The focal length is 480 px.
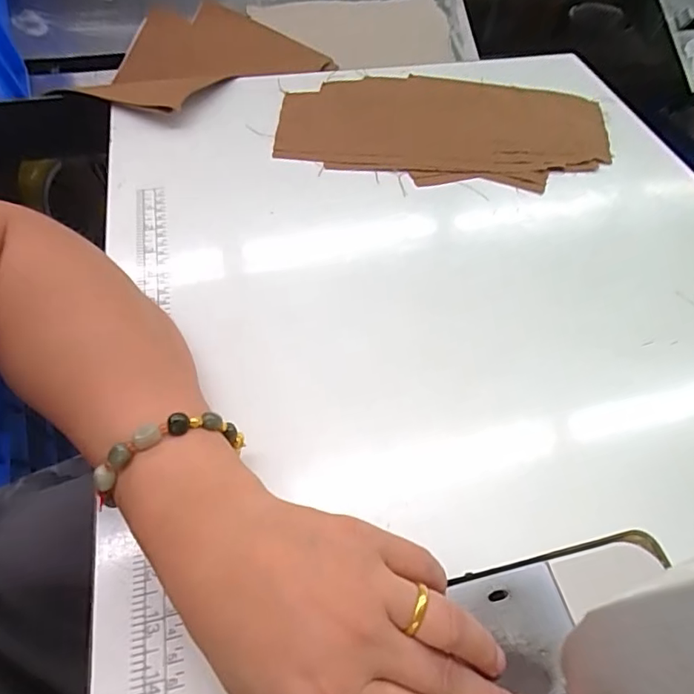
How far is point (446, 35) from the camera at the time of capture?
72.1 cm

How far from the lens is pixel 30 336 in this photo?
0.807 ft

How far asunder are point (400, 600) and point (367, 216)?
13.22 inches

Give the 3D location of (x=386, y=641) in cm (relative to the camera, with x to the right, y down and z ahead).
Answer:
(1.6, 11.6, 19.0)

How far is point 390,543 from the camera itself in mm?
221

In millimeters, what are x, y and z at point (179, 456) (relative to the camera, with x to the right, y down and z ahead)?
(-78, 51, 224)

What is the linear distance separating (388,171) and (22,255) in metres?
0.304

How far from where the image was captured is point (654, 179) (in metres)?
0.466

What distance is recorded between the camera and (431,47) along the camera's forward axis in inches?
28.28

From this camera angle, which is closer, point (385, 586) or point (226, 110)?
point (385, 586)

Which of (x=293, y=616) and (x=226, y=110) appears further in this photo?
(x=226, y=110)

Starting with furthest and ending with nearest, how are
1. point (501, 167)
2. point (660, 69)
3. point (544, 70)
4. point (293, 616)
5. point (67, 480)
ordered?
1. point (660, 69)
2. point (544, 70)
3. point (501, 167)
4. point (67, 480)
5. point (293, 616)

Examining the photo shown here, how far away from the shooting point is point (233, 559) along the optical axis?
0.665 ft

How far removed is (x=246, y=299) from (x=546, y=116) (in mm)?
360

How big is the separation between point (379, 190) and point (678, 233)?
29.4 centimetres

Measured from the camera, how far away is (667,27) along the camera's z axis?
0.796 metres

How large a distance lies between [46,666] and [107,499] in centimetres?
21.5

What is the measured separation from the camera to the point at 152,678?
22.3cm

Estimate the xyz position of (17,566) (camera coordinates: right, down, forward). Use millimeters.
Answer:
(-254, 170, 373)

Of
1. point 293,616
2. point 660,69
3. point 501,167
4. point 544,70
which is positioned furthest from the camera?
point 660,69

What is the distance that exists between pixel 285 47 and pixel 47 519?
64.1cm

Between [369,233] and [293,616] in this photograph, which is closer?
[293,616]

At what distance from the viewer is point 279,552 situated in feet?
0.672
